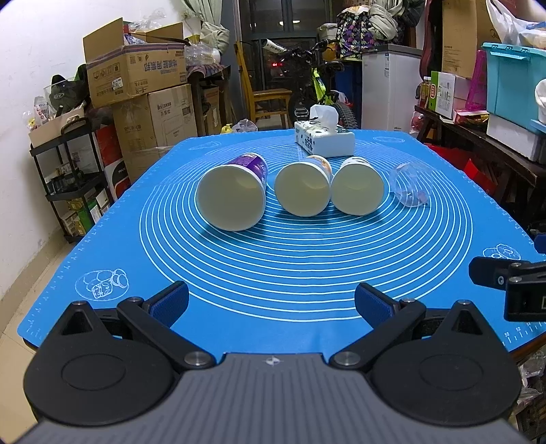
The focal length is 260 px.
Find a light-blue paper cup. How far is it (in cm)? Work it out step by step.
Location: (304, 190)
Opposite edges: (303, 159), (303, 216)
Span in pixels = 216 - 159 = 57 px
Actual span: about 7.0 cm
Distance from the camera = focal length * actual span / span in pixels = 260 * 7.0 / 57 = 31.9 cm
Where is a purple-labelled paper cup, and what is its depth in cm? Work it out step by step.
Location: (234, 196)
Opposite edges: (196, 190), (265, 193)
Span in pixels = sqrt((265 - 196)^2 + (193 - 190)^2) = 69 px
Actual span: about 7.9 cm
Distance from the camera = focal length * actual span / span in pixels = 260 * 7.9 / 69 = 29.8 cm
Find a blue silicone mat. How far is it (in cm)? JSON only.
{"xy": [273, 273], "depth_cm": 24.1}
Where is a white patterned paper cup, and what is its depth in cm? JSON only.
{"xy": [357, 186], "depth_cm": 29.5}
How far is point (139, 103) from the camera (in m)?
0.89
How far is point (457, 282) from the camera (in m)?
0.20
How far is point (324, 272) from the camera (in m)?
0.24
